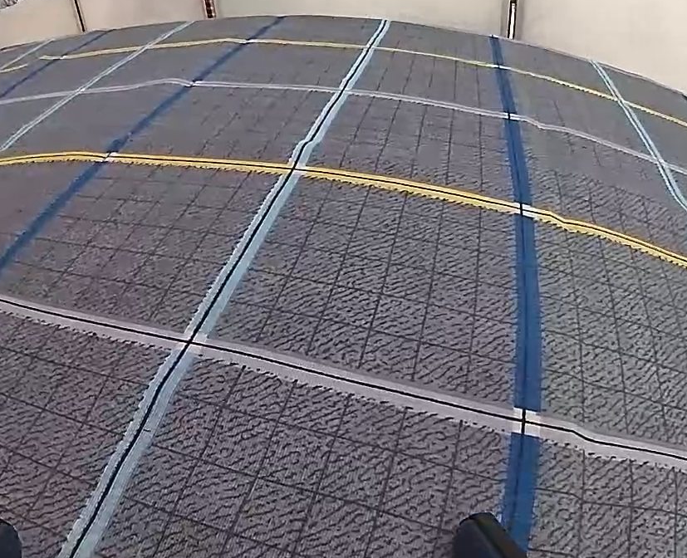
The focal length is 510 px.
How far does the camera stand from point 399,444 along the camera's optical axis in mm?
130

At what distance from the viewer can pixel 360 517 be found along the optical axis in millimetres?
115

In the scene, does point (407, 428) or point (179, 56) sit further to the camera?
point (179, 56)

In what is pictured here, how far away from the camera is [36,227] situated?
205 mm

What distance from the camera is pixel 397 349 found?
15.5 cm

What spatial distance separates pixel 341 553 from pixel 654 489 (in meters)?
0.094

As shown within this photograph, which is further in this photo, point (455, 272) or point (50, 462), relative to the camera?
point (455, 272)

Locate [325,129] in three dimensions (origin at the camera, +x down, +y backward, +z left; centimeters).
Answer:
(-8.0, -26.7, 0.7)

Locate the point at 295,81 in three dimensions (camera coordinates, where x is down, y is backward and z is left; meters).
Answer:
(-0.133, -0.326, 0.027)

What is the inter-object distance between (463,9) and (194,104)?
1.948 ft

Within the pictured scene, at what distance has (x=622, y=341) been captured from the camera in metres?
0.162

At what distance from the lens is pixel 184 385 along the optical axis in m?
0.141

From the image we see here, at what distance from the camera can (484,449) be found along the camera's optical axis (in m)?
0.130

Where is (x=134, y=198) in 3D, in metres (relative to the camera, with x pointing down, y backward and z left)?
(-0.039, -0.218, 0.093)

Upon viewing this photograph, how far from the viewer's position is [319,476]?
0.122 m

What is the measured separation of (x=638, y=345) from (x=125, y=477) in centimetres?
17.3

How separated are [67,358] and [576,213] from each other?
21.9 centimetres

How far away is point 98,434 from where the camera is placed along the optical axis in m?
0.128

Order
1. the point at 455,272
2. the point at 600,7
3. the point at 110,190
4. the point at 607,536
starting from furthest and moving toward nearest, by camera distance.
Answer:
the point at 600,7 > the point at 110,190 > the point at 455,272 > the point at 607,536

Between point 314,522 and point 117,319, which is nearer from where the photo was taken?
point 314,522

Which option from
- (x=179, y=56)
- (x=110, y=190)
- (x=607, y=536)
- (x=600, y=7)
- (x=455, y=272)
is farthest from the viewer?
(x=600, y=7)

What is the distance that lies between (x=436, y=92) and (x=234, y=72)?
141mm

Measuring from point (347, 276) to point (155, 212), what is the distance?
0.297ft
